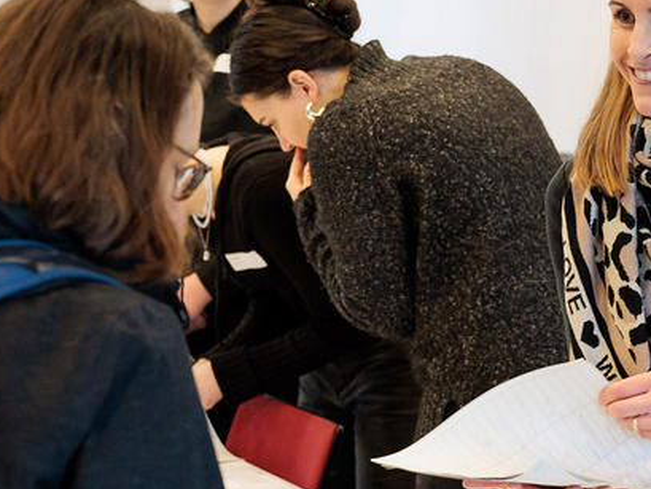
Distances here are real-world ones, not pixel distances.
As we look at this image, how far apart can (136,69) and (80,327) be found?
269 mm

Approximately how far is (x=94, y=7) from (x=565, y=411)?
33.2 inches

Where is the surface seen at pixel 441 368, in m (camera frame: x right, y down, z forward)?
(0.21, 0.23, 2.77)

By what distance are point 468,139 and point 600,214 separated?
0.58m

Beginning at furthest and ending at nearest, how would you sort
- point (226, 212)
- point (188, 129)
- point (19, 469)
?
point (226, 212) → point (188, 129) → point (19, 469)

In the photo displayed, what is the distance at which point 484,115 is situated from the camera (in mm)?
2707

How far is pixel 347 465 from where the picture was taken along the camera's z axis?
3.55 metres

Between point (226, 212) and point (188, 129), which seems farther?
point (226, 212)

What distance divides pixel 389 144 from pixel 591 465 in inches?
39.1

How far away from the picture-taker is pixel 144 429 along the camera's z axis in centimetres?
119

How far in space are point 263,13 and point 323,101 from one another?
8.6 inches

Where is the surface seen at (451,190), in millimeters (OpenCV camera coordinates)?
(221, -97, 2681)

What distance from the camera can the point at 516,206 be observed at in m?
2.72

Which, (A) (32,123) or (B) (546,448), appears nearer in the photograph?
(A) (32,123)

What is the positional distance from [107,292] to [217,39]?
2.94 meters

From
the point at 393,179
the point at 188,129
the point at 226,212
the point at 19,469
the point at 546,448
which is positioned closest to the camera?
the point at 19,469

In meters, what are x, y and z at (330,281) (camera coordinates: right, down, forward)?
(0.01, 0.07, 2.84)

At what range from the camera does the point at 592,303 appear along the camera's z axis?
2.12m

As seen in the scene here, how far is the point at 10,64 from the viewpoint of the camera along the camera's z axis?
1309mm

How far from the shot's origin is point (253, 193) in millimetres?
3111

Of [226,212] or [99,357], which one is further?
[226,212]

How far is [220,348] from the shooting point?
338 cm

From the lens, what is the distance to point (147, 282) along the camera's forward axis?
1365 millimetres
